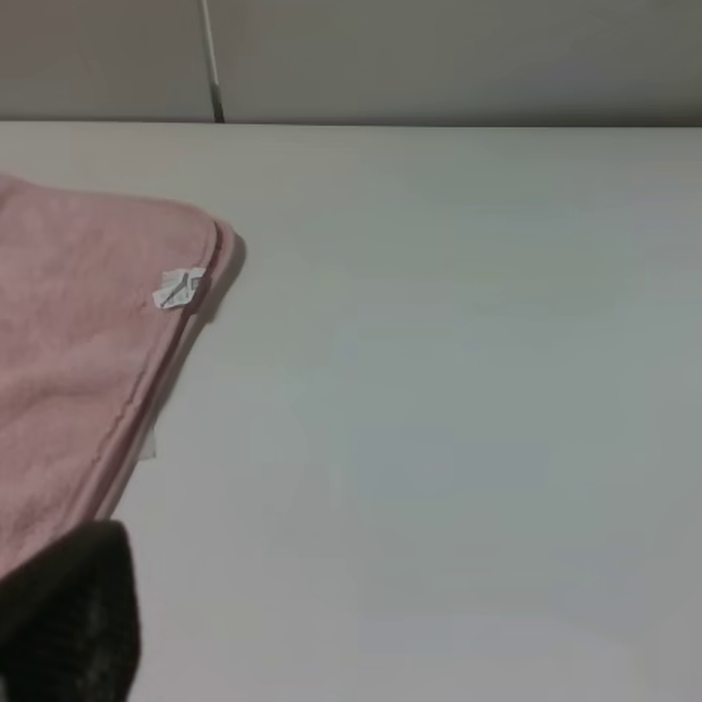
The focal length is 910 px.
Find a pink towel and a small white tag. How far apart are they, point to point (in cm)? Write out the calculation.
Pink towel: pixel (75, 346), depth ≈ 49.3 cm
Small white tag: pixel (178, 283), depth ≈ 53.4 cm
Offset across the image ≈ 5.6 cm
Depth offset = 53.4 − 49.3 = 4.1 cm
Distance = √(offset across the image² + depth offset²) = √(5.6² + 4.1²) = 6.9 cm
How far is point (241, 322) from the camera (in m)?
0.527
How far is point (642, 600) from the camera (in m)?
0.416
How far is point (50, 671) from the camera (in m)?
0.089
